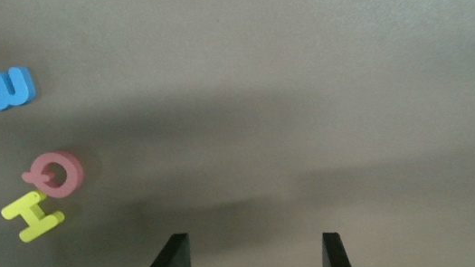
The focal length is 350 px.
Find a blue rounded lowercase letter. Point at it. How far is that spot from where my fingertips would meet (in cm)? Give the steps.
Where the fingertips would meet: at (255, 246), depth ≈ 16.4 cm
Blue rounded lowercase letter: at (7, 89), depth ≈ 22.8 cm
Forward = object depth − fingertip depth = 22.8 − 16.4 = 6.4 cm
Right of the fingertips ≈ -16.7 cm
Down from the fingertips ≈ -7.9 cm
Straight-line distance = √(forward² + right² + down²) = √(6.4² + (-16.7)² + (-7.9)²) = 19.6 cm
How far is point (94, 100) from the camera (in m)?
0.235
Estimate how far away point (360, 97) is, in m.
0.231
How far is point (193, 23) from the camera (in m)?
0.224
